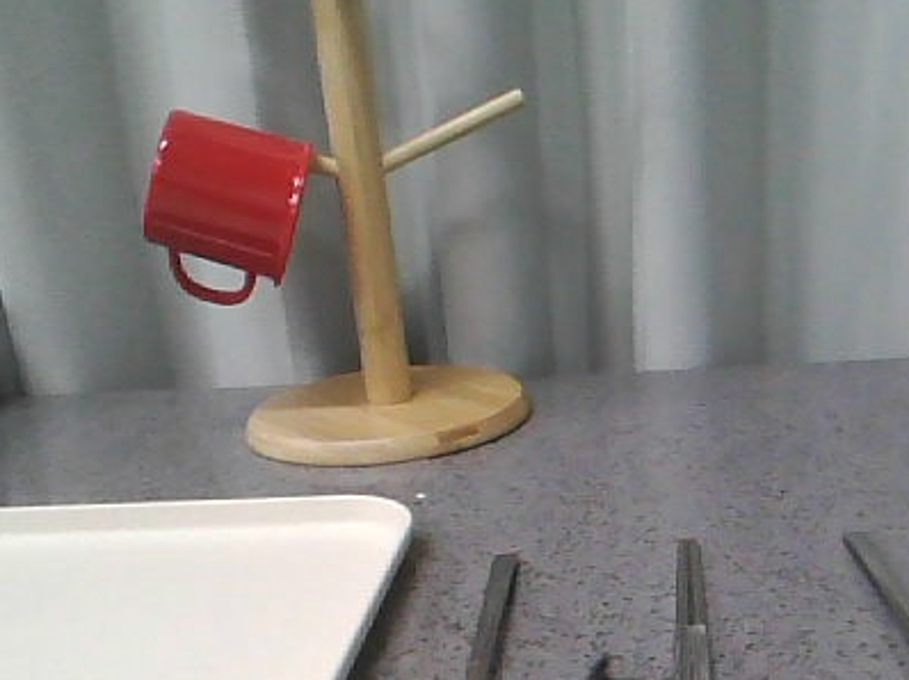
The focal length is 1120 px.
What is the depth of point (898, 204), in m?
0.641
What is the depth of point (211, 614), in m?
0.397
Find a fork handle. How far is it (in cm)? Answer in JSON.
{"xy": [503, 569], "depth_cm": 41.9}
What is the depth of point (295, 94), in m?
0.648
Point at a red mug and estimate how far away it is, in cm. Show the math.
Position in the image: (224, 195)
Opposite edges: (149, 194), (293, 230)
Apparent size = sqrt((293 - 149)**2 + (230 - 194)**2) = 148 px
Real size ~ 6.5 cm
Depth = focal length * real size / apparent size = 1120 * 6.5 / 148 = 49.2 cm
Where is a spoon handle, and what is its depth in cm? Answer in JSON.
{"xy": [864, 546], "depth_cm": 41.8}
